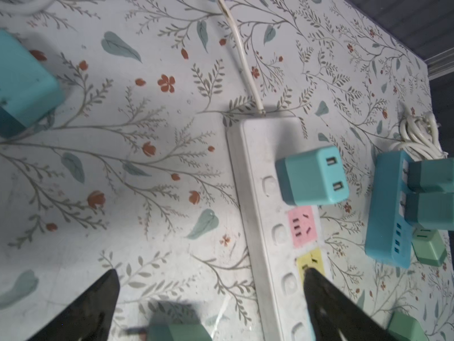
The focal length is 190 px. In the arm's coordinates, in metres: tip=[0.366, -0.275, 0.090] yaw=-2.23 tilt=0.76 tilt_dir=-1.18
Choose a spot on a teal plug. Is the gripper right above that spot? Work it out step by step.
Teal plug: at (433, 175)
Where the gripper would land: (171, 250)
Offset right in the picture ~ 0.346 m
Offset up in the picture ~ 0.071 m
Picture right, in the arm's axes = (cos(yaw), sin(yaw)) = (cos(-2.23), sin(-2.23)) = (-0.612, -0.790)
Picture up, in the arm's axes = (-sin(yaw), cos(yaw)) = (0.790, -0.612)
Move = offset right * picture right + offset up * picture up = 0.346 * (-0.612, -0.790) + 0.071 * (0.790, -0.612) = (-0.156, -0.317) m
Target = tip + move = (0.366, -0.275) + (-0.156, -0.317) = (0.210, -0.592) m
Length of the move = sqrt((-0.156)**2 + (-0.317)**2) = 0.353 m
Lined up (within 0.02 m)? 0.353 >= 0.02, so no
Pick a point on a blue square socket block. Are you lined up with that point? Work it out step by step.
Blue square socket block: at (389, 229)
Where the gripper would land: (171, 250)
Offset right in the picture ~ 0.292 m
Offset up in the picture ~ 0.004 m
Picture right, in the arm's axes = (cos(yaw), sin(yaw)) = (cos(-2.23), sin(-2.23)) = (-0.612, -0.790)
Picture up, in the arm's axes = (-sin(yaw), cos(yaw)) = (0.790, -0.612)
Move = offset right * picture right + offset up * picture up = 0.292 * (-0.612, -0.790) + 0.004 * (0.790, -0.612) = (-0.176, -0.233) m
Target = tip + move = (0.366, -0.275) + (-0.176, -0.233) = (0.190, -0.508) m
Length of the move = sqrt((-0.176)**2 + (-0.233)**2) = 0.292 m
Lined up (within 0.02 m)? 0.292 >= 0.02, so no
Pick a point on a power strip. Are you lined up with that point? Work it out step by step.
Power strip: at (283, 233)
Where the gripper would land: (171, 250)
Offset right in the picture ~ 0.094 m
Offset up in the picture ~ 0.011 m
Picture right, in the arm's axes = (cos(yaw), sin(yaw)) = (cos(-2.23), sin(-2.23)) = (-0.612, -0.790)
Picture up, in the arm's axes = (-sin(yaw), cos(yaw)) = (0.790, -0.612)
Move = offset right * picture right + offset up * picture up = 0.094 * (-0.612, -0.790) + 0.011 * (0.790, -0.612) = (-0.049, -0.081) m
Target = tip + move = (0.366, -0.275) + (-0.049, -0.081) = (0.317, -0.356) m
Length of the move = sqrt((-0.049)**2 + (-0.081)**2) = 0.095 m
Lined up (within 0.02 m)? 0.095 >= 0.02, so no
